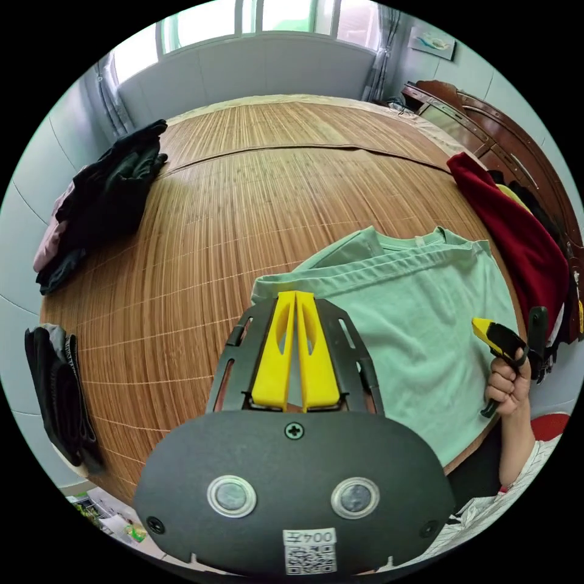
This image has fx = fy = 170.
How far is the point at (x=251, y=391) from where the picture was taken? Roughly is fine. roughly 6 cm
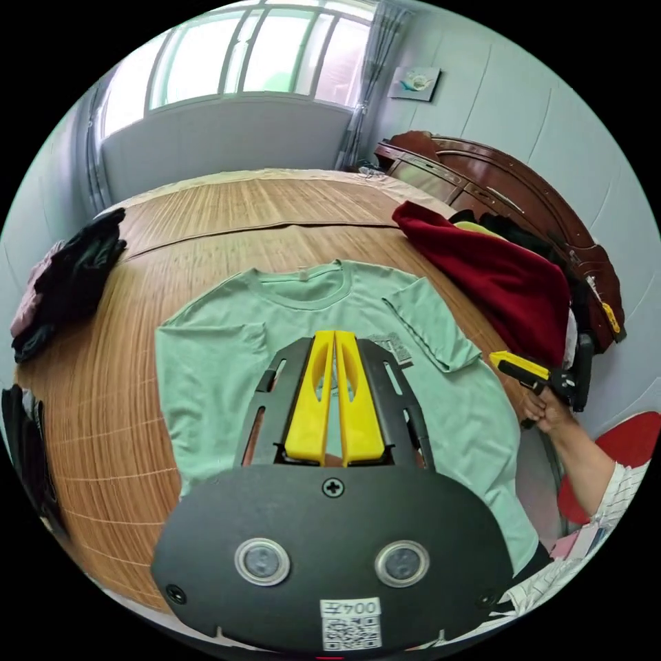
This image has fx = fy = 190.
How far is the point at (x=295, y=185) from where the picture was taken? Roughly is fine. roughly 89 cm
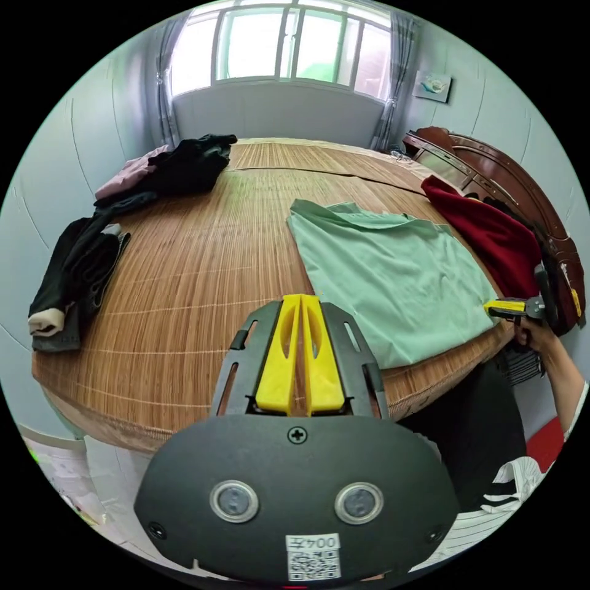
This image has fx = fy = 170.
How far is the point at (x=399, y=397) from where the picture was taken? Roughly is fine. roughly 21 cm
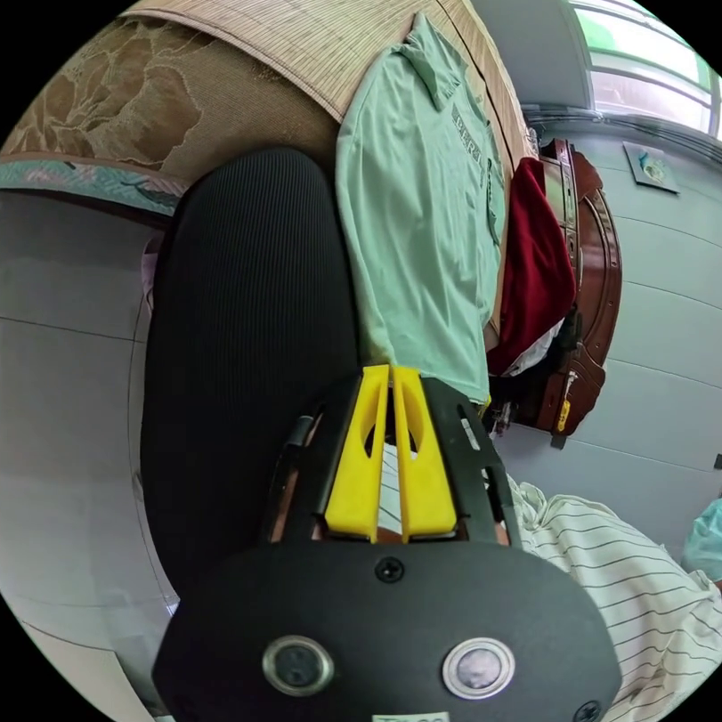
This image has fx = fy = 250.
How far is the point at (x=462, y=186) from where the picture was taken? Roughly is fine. roughly 41 cm
